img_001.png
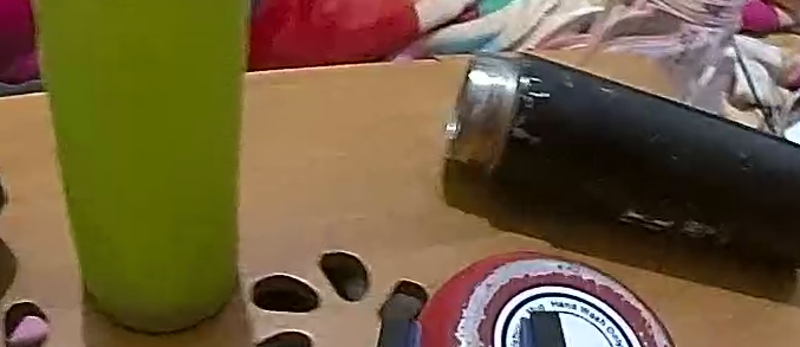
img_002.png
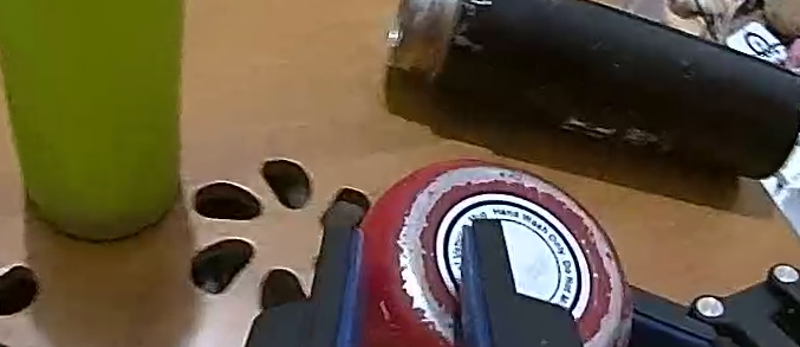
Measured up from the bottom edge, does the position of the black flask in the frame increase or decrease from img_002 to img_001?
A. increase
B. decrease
B
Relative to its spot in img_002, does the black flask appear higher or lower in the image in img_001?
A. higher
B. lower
B
